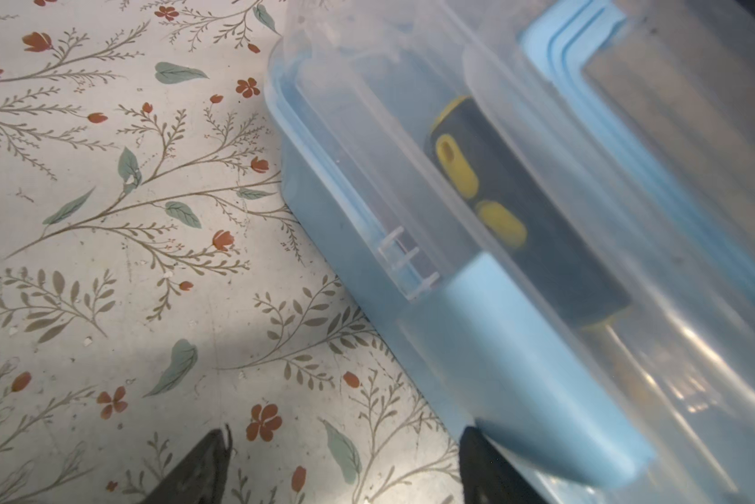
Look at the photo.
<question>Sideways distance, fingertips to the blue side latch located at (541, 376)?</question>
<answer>4.2 cm right.</answer>
